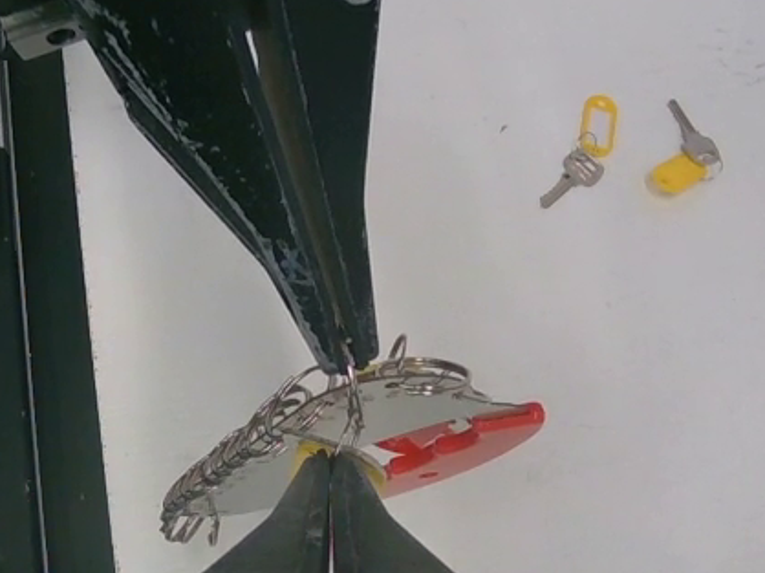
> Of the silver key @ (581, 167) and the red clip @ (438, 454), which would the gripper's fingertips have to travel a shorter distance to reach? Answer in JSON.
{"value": "red clip"}
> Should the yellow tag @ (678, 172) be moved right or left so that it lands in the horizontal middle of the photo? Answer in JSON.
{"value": "left"}
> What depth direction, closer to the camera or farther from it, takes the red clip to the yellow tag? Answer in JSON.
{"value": "farther"}
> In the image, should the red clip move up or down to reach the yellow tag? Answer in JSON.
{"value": "up"}
